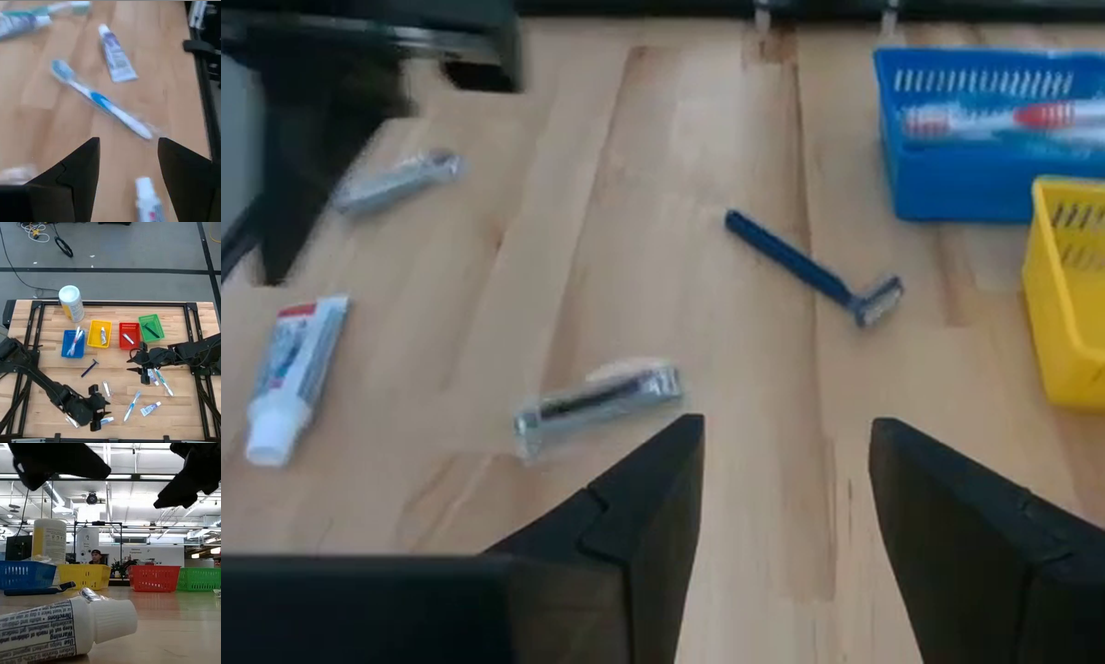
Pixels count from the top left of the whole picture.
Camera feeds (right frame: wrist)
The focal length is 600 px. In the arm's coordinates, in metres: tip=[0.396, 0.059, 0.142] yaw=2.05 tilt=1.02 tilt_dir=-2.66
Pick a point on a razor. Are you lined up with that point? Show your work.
Razor: pixel (815, 268)
Going straight down, the gripper lands at: (772, 631)
Error right in the picture ≈ 0.029 m
Error up in the picture ≈ 0.181 m
Picture right, in the arm's axes = (cos(yaw), sin(yaw)) = (cos(2.05), sin(2.05)) = (-0.461, 0.887)
Picture up, in the arm's axes = (-sin(yaw), cos(yaw)) = (-0.887, -0.461)
Move = error right * picture right + error up * picture up = 0.029 * (-0.461, 0.887) + 0.181 * (-0.887, -0.461) = (-0.174, -0.058) m
Target = tip + move = (0.396, 0.059) + (-0.174, -0.058) = (0.222, 0.001) m
Distance to move = sqrt((-0.174)^2 + (-0.058)^2) = 0.183 m
Lined up (within 0.02 m)? 0.183 >= 0.02, so no
